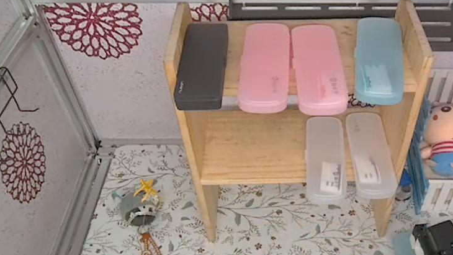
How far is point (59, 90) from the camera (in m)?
1.11
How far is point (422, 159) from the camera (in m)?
1.08
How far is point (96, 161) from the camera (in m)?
1.24
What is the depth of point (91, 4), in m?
0.98
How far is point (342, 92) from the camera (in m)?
0.68
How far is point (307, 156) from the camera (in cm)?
90.3
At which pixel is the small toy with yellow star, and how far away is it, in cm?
(143, 208), 102.7 cm
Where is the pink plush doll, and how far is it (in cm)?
(449, 126), 106.4 cm
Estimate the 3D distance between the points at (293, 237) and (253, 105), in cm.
44.7
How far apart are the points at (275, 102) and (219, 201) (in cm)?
49.6
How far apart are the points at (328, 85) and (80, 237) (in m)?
0.72
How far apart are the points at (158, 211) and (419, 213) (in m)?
0.61
